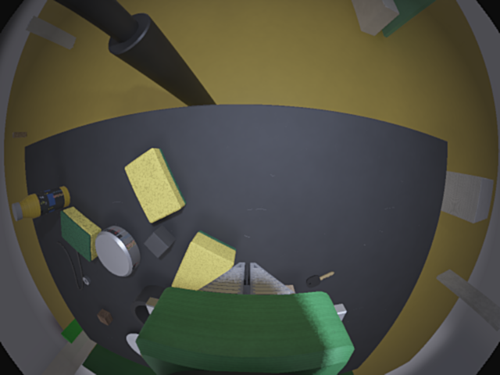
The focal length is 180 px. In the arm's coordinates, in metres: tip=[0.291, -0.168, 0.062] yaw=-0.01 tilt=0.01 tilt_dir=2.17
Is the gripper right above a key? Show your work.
Key: pixel (316, 280)
Where the gripper would land: (250, 208)
Offset right in the image ≈ 0.112 m
Offset up in the image ≈ -0.119 m
Image right, in the arm's axes = (cos(yaw), sin(yaw)) = (cos(-0.01), sin(-0.01)) = (1.000, -0.010)
Image up, in the arm's axes = (-sin(yaw), cos(yaw)) = (0.010, 1.000)
Move = offset right · image right + offset up · image up = 0.112 · (1.000, -0.010) + (-0.119) · (0.010, 1.000) = (0.111, -0.120) m
New position = tip + move = (0.291, -0.168) + (0.111, -0.120) = (0.402, -0.288) m
Distance to move = √(0.111² + (-0.120)²) = 0.163 m
Lined up (within 0.02 m)? 0.163 ≥ 0.02, so no
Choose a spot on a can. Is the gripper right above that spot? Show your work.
Can: pixel (117, 251)
Where the gripper would land: (250, 208)
Offset right in the image ≈ -0.202 m
Offset up in the image ≈ -0.074 m
Image right, in the arm's axes = (cos(yaw), sin(yaw)) = (cos(-0.01), sin(-0.01)) = (1.000, -0.010)
Image up, in the arm's axes = (-sin(yaw), cos(yaw)) = (0.010, 1.000)
Move = offset right · image right + offset up · image up = -0.202 · (1.000, -0.010) + (-0.074) · (0.010, 1.000) = (-0.203, -0.072) m
New position = tip + move = (0.291, -0.168) + (-0.203, -0.072) = (0.088, -0.240) m
Distance to move = √((-0.203)² + (-0.072)²) = 0.215 m
Lined up (within 0.02 m)? 0.215 ≥ 0.02, so no
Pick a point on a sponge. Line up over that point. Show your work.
Sponge: pixel (204, 262)
Where the gripper would land: (250, 208)
Offset right in the image ≈ -0.055 m
Offset up in the image ≈ -0.062 m
Image right, in the arm's axes = (cos(yaw), sin(yaw)) = (cos(-0.01), sin(-0.01)) = (1.000, -0.010)
Image up, in the arm's axes = (-sin(yaw), cos(yaw)) = (0.010, 1.000)
Move = offset right · image right + offset up · image up = -0.055 · (1.000, -0.010) + (-0.062) · (0.010, 1.000) = (-0.056, -0.061) m
New position = tip + move = (0.291, -0.168) + (-0.056, -0.061) = (0.235, -0.229) m
Distance to move = √((-0.056)² + (-0.061)²) = 0.083 m
Lined up before the move (within 0.02 m)? 0.083 ≥ 0.02, so no
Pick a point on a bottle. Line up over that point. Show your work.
Bottle: pixel (48, 200)
Where the gripper would land: (250, 208)
Offset right in the image ≈ -0.370 m
Offset up in the image ≈ -0.001 m
Image right, in the arm's axes = (cos(yaw), sin(yaw)) = (cos(-0.01), sin(-0.01)) = (1.000, -0.010)
Image up, in the arm's axes = (-sin(yaw), cos(yaw)) = (0.010, 1.000)
Move = offset right · image right + offset up · image up = -0.370 · (1.000, -0.010) + (-0.001) · (0.010, 1.000) = (-0.370, 0.003) m
New position = tip + move = (0.291, -0.168) + (-0.370, 0.003) = (-0.079, -0.165) m
Distance to move = √((-0.370)² + 0.003²) = 0.370 m
Lined up before the move (within 0.02 m)? 0.370 ≥ 0.02, so no
